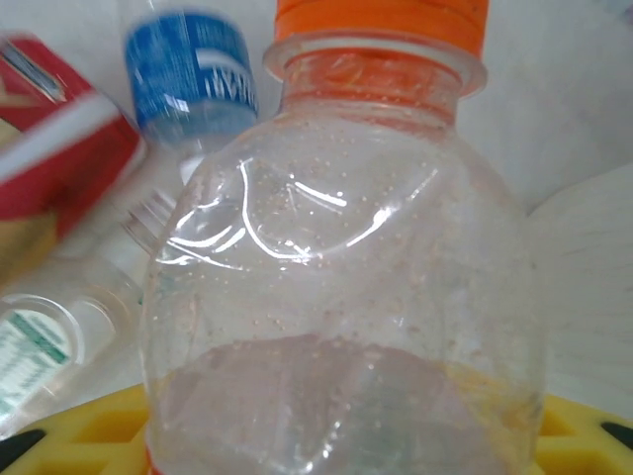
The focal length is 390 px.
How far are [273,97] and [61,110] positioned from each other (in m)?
0.124

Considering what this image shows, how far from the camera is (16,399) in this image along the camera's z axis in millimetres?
158

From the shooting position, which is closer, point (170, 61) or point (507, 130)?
point (170, 61)

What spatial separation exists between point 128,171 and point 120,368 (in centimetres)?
11.2

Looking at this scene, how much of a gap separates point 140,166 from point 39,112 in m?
0.070

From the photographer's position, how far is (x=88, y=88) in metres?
0.169

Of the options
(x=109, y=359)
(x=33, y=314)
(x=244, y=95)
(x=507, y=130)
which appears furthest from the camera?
(x=507, y=130)

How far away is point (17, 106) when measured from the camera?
16.3 cm

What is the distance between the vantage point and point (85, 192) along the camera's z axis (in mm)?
195

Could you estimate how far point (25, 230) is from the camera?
0.577 ft

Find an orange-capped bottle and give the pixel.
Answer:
(336, 297)

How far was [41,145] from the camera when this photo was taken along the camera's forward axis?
163 mm

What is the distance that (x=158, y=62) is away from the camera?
178 mm

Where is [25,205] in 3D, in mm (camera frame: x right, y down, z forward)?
(-126, -15, 169)

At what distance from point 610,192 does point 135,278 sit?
26.9cm

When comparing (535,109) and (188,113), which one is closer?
(188,113)

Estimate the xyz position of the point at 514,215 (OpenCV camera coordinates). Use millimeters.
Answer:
(138, -16, 263)

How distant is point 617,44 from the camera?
0.971ft
